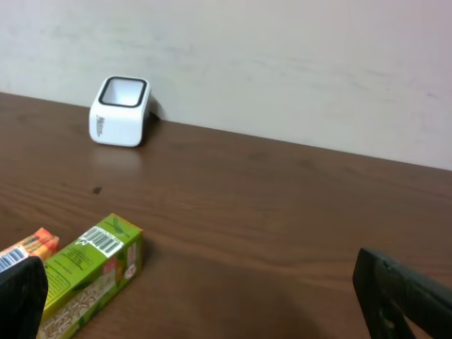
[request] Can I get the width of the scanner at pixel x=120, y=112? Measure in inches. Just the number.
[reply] 3.5
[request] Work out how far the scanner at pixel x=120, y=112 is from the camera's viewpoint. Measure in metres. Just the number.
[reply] 0.475
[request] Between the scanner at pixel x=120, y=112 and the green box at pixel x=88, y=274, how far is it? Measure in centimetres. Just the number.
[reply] 30.8
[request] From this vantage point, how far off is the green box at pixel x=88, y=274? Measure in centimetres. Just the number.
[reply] 21.7
